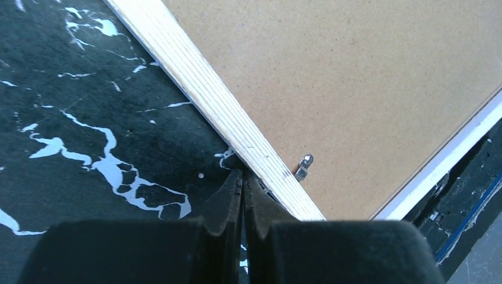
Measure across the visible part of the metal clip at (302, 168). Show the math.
Actual size ≈ 1.7 cm
Edges: (297, 180), (310, 154)
Apparent size = sqrt((310 - 297)^2 + (180 - 154)^2) = 29 px
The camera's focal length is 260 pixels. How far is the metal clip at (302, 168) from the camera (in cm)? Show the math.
Distance = focal length * actual size / apparent size = 260 * 1.7 / 29 = 15.2 cm
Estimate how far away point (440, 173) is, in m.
0.197
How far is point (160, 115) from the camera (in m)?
0.123
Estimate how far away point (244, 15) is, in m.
0.119
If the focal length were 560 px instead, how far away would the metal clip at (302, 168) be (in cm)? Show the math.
Distance = focal length * actual size / apparent size = 560 * 1.7 / 29 = 32.8 cm
